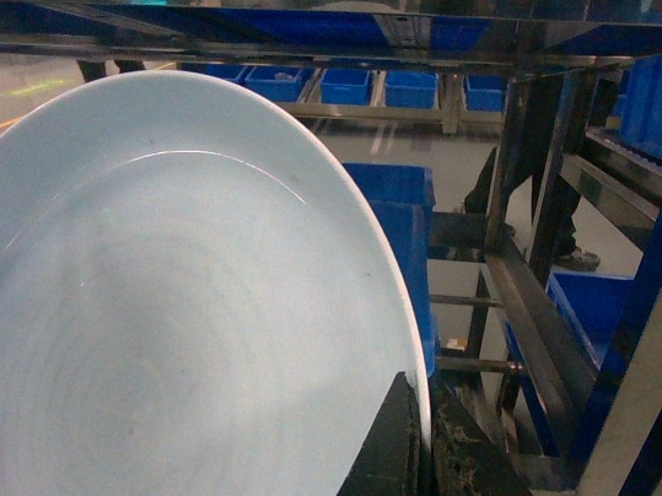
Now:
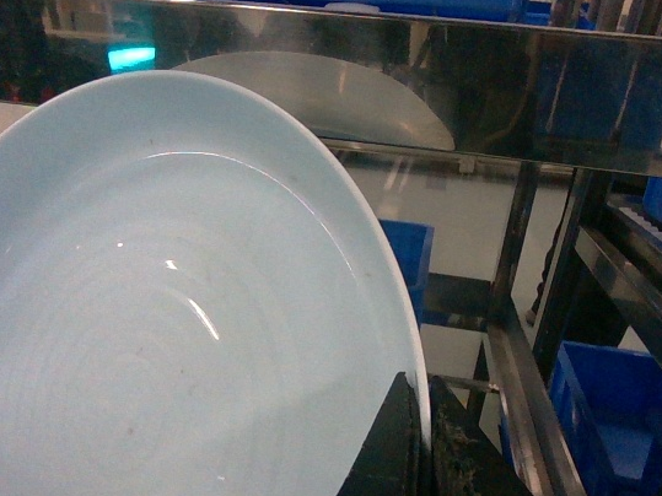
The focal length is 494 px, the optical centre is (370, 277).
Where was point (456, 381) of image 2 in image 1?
[458, 300]
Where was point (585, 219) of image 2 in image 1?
[567, 148]
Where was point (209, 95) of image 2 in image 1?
moved
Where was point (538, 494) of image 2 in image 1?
[541, 366]
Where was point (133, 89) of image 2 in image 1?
moved
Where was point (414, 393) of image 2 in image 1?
on the gripper
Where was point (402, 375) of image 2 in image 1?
on the gripper
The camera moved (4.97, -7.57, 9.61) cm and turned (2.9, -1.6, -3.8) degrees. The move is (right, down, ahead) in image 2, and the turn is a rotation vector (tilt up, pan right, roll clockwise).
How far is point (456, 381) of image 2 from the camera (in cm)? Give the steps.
Match in image 1: (458, 300)
Lens distortion: small
Corrected for the turn = (458, 300) rotated by (-2.9, 1.6, 3.8) degrees = (470, 332)
Shift in y = 332 − 381 = -49 px
Pixels from centre = 332 − 277 = 55 px
Depth = (focal length × move down − pixels from centre × move ahead) ÷ shift = (494 × (-7.57) − 55 × 9.61) ÷ (-49) = (-3739.58 − 528.55) ÷ (-49) = -4268.13 ÷ (-49) = 87.1 cm
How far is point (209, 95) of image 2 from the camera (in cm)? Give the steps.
Match in image 1: it moved, so can't triangulate
Depth ≈ 11.9 cm
